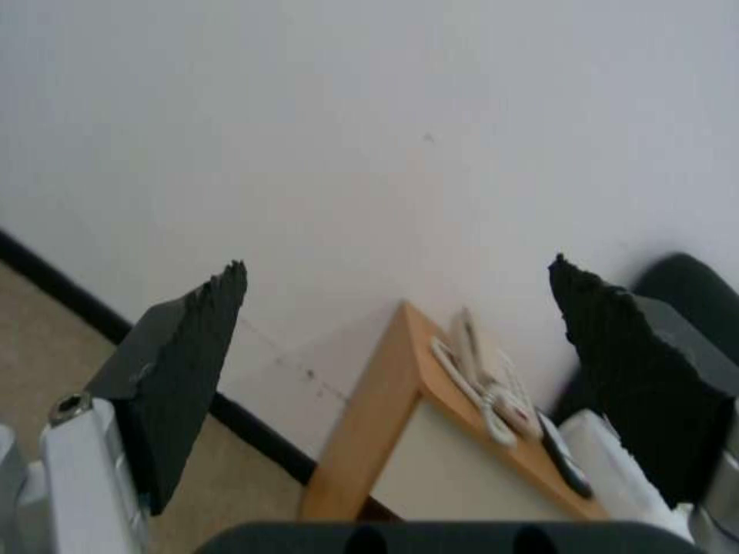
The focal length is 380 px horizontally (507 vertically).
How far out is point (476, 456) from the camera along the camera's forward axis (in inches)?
21.73

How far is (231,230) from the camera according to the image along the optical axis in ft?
2.72

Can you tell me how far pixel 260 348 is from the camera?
2.902 feet

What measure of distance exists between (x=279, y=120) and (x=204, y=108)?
15.6 centimetres

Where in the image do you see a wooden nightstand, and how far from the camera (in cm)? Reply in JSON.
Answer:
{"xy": [369, 431], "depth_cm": 65.0}

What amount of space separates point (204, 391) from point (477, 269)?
0.79m

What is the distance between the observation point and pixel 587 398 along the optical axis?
0.85 metres

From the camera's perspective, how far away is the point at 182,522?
690mm

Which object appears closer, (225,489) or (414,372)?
(414,372)

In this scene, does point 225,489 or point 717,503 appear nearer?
point 717,503

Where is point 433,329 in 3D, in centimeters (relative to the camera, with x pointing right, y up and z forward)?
(13.5, -8.6, 80.5)

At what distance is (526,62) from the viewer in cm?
74.7

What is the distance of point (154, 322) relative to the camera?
0.292 ft

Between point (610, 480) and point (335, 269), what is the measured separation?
24.00 inches

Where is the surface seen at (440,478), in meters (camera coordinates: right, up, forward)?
(0.106, -0.229, 0.564)

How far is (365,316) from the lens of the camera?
2.832 feet

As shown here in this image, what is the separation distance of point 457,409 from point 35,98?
95.7 centimetres

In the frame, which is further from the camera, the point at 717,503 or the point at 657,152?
the point at 657,152
